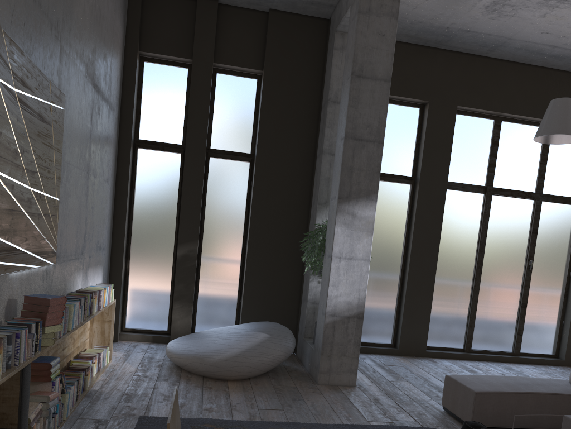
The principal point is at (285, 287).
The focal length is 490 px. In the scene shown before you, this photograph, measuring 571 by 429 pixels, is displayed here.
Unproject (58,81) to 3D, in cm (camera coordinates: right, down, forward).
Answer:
(-196, -178, 423)

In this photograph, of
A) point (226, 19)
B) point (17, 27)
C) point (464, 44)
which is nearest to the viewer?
point (17, 27)

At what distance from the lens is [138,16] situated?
6924 mm

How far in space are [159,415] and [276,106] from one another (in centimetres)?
491

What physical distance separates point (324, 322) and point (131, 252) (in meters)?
3.37

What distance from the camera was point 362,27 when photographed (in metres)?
5.78

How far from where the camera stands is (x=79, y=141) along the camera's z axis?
5.04 metres

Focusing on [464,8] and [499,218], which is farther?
[499,218]

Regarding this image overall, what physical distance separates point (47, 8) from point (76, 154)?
1448mm

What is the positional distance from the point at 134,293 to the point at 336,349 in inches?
135

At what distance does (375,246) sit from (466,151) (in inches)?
89.7

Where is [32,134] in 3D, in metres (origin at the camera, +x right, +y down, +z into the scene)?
(-1.89, -1.15, 3.65)

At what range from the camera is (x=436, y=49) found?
26.2 ft

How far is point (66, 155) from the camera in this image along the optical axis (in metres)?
4.64

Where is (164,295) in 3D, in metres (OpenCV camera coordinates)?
(-1.91, 0.12, 7.72)

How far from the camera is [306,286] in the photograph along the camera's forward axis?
289 inches

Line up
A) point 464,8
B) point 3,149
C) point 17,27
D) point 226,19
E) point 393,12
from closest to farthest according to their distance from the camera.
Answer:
point 3,149, point 17,27, point 393,12, point 464,8, point 226,19

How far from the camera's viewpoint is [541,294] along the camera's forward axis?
8968 millimetres

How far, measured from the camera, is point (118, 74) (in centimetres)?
668

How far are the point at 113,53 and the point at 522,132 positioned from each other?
677 cm

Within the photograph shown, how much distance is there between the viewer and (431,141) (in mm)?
8122

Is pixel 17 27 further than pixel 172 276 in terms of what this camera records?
No

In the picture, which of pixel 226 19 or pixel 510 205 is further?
pixel 510 205
